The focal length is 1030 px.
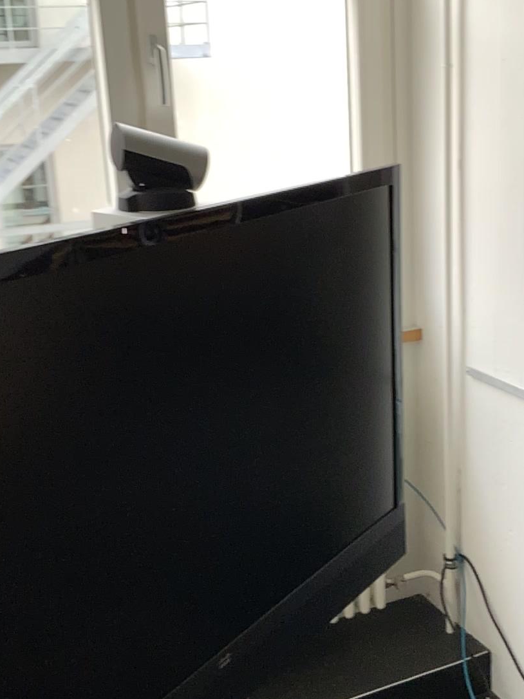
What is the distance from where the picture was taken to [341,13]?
287cm

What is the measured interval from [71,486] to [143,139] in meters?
0.50

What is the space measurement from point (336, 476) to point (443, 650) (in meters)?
0.93

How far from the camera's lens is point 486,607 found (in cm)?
266

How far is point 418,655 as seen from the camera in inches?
104

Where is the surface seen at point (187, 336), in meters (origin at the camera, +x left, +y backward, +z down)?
(0.11, -1.54, -0.02)

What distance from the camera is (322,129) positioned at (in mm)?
3065

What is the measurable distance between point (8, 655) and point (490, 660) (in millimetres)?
1672

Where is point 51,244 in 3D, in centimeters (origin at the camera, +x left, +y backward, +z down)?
(27, -133, -13)

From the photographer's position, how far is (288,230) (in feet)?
5.68

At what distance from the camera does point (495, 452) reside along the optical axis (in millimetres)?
2501

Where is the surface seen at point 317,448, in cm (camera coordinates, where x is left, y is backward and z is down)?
(-10, -189, 18)

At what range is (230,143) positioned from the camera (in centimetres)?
306

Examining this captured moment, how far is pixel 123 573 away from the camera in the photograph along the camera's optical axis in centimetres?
148

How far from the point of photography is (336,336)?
74.7 inches
